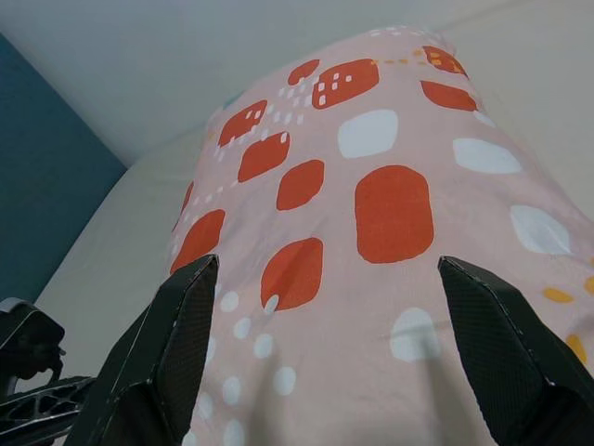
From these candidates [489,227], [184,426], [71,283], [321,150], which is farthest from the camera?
[71,283]

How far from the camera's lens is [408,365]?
163 millimetres

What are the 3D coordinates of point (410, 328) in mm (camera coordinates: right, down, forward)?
(52, 50, 172)

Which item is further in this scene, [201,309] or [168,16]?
[168,16]

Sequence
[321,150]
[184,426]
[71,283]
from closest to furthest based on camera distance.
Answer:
[184,426] → [321,150] → [71,283]

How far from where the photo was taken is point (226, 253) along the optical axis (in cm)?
27.7

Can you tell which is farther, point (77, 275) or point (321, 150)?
point (77, 275)

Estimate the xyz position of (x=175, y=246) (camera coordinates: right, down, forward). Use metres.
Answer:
(-0.113, 0.026, 0.349)

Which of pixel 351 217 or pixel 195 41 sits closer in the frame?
pixel 351 217

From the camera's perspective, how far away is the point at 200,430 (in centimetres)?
19.2

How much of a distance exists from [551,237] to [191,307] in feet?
0.596

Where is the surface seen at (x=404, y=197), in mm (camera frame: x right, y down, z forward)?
(63, -12, 221)

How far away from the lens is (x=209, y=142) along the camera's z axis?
0.446 metres

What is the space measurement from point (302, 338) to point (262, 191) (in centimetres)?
14.1

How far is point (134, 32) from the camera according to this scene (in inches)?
33.54

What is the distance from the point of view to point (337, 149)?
0.939 feet

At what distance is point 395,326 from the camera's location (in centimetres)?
17.5

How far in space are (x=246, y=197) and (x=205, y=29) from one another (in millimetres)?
689

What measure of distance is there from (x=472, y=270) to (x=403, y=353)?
3.31 inches

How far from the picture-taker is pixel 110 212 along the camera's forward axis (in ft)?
2.933

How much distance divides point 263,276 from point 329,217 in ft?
0.185

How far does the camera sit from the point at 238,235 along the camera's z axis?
11.15 inches

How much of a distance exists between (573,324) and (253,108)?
0.352 meters
